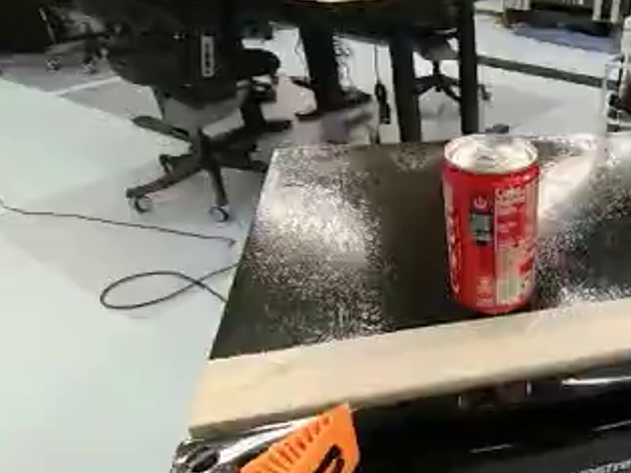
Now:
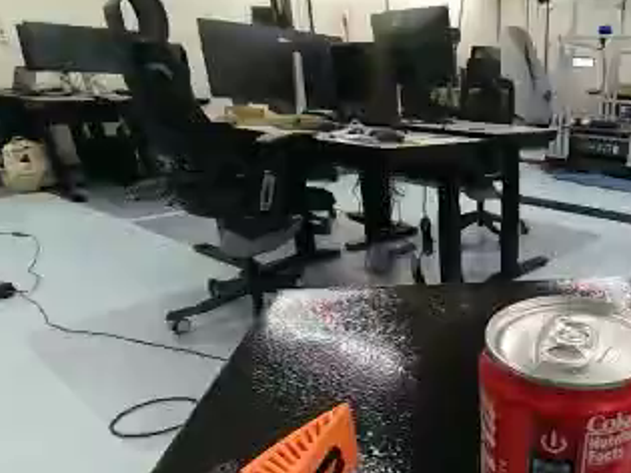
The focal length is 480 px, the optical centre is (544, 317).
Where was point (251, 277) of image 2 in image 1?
[204, 151]
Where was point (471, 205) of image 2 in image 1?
[427, 67]
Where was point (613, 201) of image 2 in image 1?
[577, 61]
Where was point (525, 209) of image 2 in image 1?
[484, 71]
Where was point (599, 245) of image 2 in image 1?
[562, 111]
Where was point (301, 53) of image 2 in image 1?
out of view
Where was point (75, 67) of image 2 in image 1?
out of view
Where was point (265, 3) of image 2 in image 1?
out of view
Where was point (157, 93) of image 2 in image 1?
out of view
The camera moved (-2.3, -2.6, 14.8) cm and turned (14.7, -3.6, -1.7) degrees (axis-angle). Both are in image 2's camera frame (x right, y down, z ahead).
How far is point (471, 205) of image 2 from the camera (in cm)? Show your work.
Same point in image 1: (427, 67)
Lens distortion: small
Corrected for the turn = (427, 67) rotated by (-14.7, 3.6, 1.7) degrees = (473, 207)
Disparity in x = 473 - 471 = 2 px, too small to triangulate
Estimated depth ≈ 406.9 cm
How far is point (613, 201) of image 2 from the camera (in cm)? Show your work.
Same point in image 1: (577, 61)
Lens distortion: small
Corrected for the turn = (577, 61) rotated by (-14.7, 3.6, 1.7) degrees = (608, 203)
Disparity in x = 608 - 613 = -5 px, too small to triangulate
Estimated depth ≈ 451.6 cm
